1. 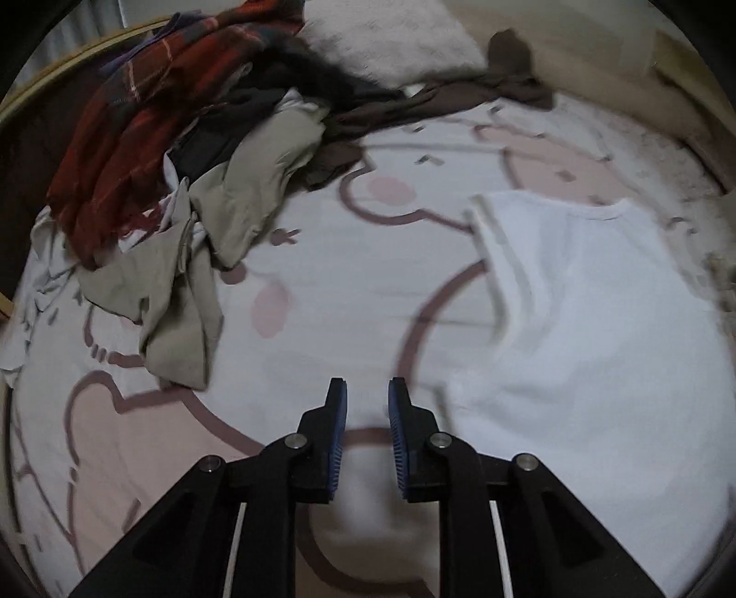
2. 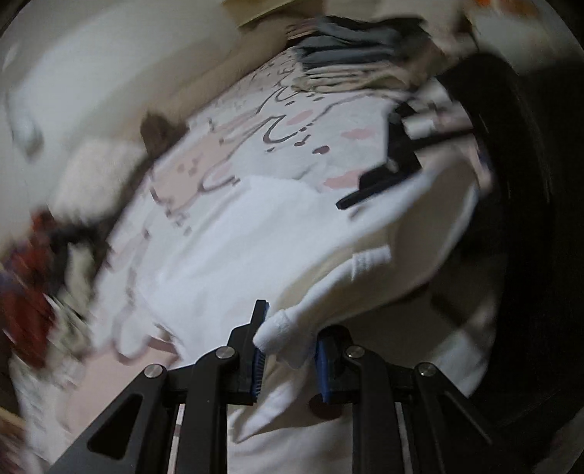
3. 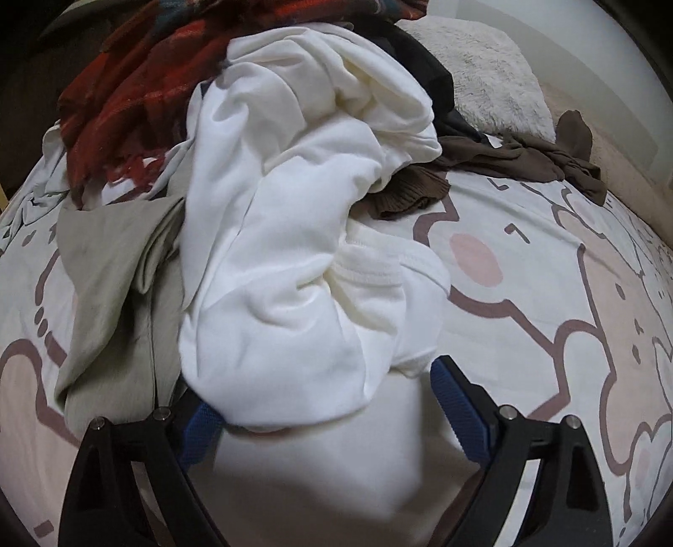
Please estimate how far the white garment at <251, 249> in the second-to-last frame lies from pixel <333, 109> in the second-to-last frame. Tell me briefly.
They're about 0.286 m apart.
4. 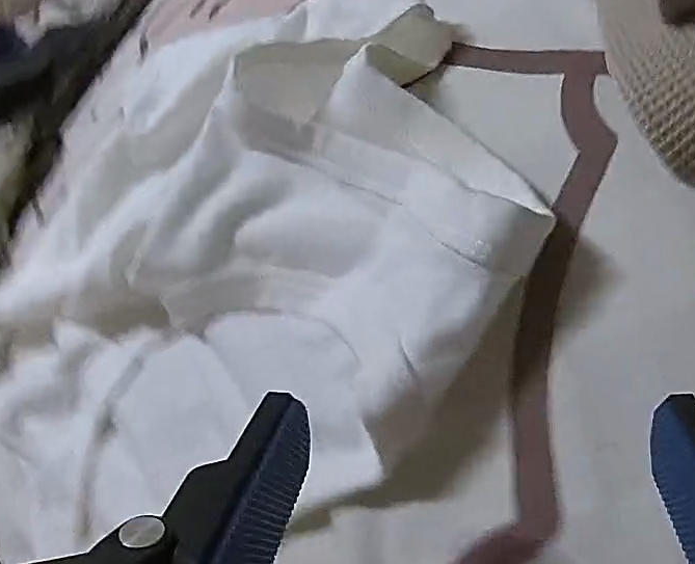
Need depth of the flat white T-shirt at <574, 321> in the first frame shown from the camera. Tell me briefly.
Roughly 0.173 m from the viewpoint.
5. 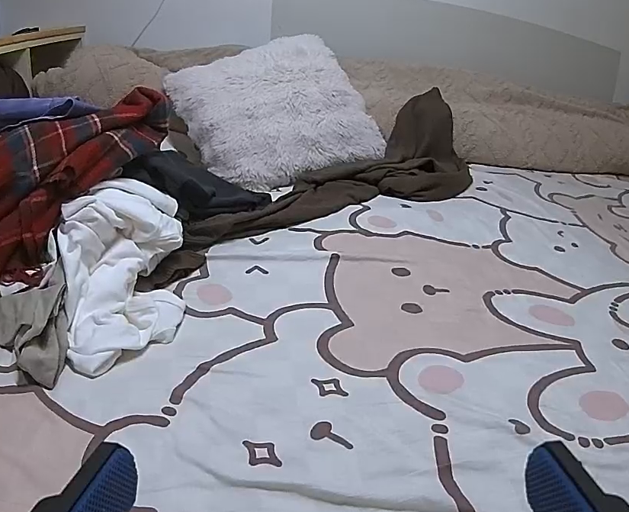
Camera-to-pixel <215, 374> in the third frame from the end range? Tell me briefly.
Its depth is about 0.087 m.
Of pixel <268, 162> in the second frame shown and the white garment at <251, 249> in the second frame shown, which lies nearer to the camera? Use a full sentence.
That would be the white garment at <251, 249> in the second frame shown.
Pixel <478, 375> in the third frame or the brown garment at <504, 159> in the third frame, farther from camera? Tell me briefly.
The brown garment at <504, 159> in the third frame.
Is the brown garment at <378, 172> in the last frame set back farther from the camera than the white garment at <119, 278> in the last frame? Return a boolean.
True
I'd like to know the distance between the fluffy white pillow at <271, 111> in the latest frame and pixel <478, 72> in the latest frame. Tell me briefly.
About 0.763 m apart.
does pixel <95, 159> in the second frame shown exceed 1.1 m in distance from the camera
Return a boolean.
False
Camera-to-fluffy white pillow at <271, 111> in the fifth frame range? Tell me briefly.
About 0.882 m.
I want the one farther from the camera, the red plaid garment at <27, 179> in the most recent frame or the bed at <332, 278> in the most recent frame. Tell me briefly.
The bed is further.
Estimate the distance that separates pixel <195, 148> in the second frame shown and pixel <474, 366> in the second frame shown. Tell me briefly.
approx 0.653 m
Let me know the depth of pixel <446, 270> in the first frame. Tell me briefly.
0.205 m or so.
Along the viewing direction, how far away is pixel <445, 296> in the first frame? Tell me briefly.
It's about 0.193 m away.
